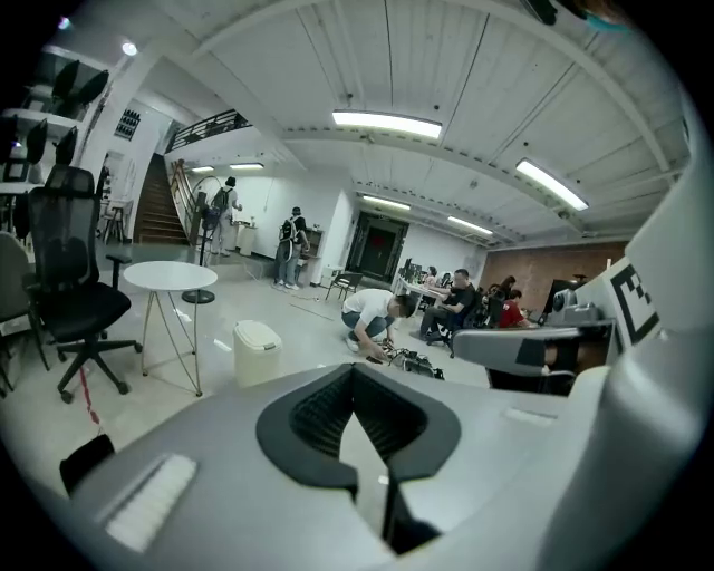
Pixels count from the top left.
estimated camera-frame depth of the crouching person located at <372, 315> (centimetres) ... 158.9
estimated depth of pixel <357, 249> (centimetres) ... 535.3
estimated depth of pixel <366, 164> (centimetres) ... 314.8
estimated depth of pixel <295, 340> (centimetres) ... 161.5
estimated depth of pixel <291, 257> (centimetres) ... 320.1
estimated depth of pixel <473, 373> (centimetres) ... 180.5
